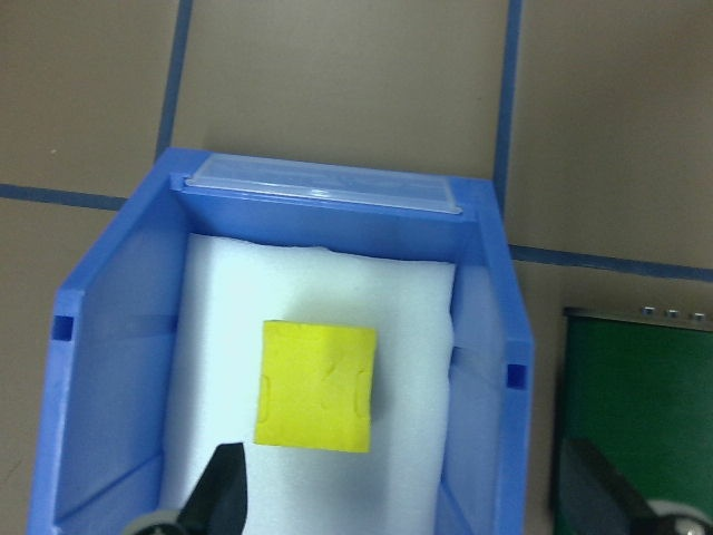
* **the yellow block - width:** 56 mm.
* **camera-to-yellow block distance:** 267 mm.
